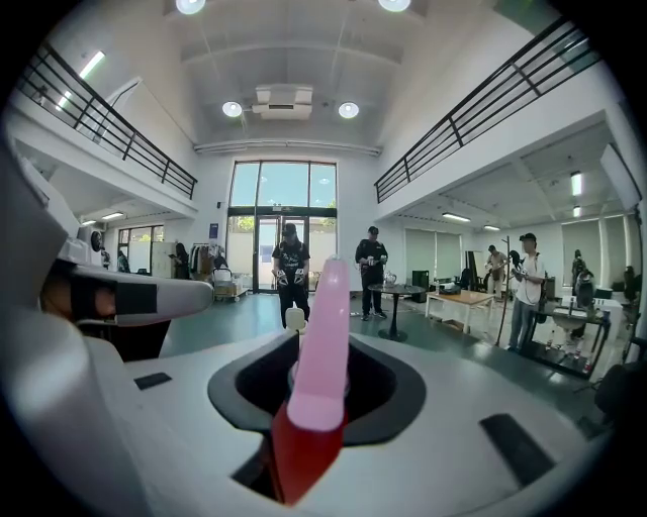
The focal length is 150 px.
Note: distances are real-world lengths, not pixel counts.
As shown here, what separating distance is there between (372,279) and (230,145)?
4737 mm

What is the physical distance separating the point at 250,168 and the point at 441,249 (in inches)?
258.91

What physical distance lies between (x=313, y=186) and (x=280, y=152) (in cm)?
133.9

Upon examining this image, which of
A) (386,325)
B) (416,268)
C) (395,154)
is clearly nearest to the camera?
(386,325)

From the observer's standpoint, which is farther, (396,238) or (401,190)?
(396,238)

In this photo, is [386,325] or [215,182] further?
[215,182]

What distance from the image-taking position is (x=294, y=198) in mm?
3941

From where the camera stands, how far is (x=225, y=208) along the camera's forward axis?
138.43 inches

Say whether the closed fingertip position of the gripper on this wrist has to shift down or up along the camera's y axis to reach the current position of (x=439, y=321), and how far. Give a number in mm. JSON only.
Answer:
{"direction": "down", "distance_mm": 1048}

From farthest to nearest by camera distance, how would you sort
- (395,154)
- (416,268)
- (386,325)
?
(416,268) > (395,154) > (386,325)

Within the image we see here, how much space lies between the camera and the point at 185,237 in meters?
3.282

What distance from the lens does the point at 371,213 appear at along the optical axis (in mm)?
3939

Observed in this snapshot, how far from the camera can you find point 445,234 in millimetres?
4460

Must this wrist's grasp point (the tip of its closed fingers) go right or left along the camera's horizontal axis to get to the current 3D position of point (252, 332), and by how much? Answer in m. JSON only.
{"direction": "left", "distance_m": 0.937}

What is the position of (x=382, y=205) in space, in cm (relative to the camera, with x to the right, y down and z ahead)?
(149.0, -127.4, 352.4)

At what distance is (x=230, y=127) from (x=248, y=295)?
4795 mm

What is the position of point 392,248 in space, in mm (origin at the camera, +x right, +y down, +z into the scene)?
(1966, -224, 4035)

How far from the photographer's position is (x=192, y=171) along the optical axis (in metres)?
3.140

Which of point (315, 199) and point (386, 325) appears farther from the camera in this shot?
point (315, 199)

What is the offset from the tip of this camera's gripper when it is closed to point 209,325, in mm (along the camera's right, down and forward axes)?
(-1661, 969, 1744)

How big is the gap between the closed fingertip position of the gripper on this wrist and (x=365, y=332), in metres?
2.146

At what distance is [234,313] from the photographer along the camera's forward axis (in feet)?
7.880

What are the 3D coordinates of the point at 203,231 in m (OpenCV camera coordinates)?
(-3.101, -0.660, 3.383)

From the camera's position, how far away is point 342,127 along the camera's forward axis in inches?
143.50

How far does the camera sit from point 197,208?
331.2 centimetres

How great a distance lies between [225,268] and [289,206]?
220.8 centimetres

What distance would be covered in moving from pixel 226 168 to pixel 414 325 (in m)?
5.604
